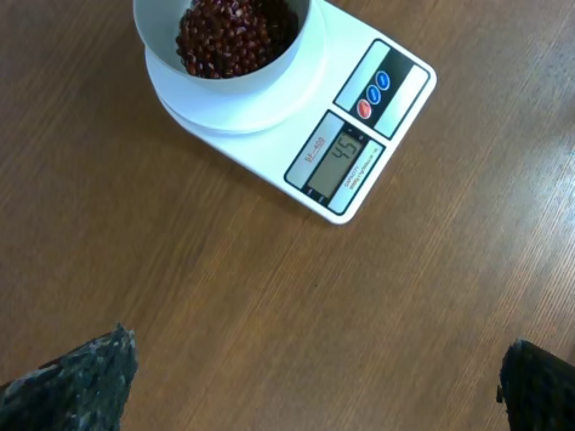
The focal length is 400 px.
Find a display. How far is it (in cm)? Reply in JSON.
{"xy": [346, 147], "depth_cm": 31.4}
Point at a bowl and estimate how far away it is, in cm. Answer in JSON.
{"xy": [155, 37], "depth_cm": 27.4}
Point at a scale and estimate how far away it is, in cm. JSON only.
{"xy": [312, 131], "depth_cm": 31.3}
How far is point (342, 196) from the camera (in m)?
0.31
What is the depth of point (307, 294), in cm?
31.7
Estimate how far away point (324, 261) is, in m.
0.32
